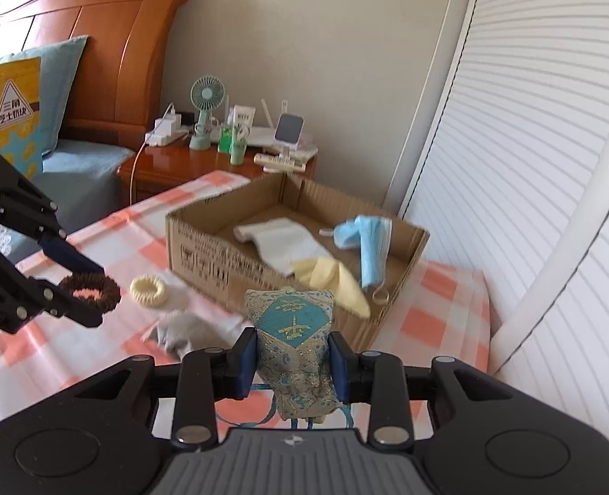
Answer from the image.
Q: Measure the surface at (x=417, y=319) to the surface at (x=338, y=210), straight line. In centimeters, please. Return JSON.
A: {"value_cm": 21.1}
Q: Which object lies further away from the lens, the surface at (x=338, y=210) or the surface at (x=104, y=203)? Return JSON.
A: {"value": "surface at (x=104, y=203)"}
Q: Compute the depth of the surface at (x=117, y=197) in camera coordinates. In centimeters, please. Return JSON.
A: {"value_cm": 77.7}
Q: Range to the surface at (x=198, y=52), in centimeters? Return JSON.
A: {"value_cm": 92.9}
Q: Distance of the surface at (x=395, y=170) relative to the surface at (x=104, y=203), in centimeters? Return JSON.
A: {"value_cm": 91.2}
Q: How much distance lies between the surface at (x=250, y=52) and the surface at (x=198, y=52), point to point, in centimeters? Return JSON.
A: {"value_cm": 17.8}
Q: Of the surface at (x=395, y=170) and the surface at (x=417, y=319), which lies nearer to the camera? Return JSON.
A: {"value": "surface at (x=417, y=319)"}
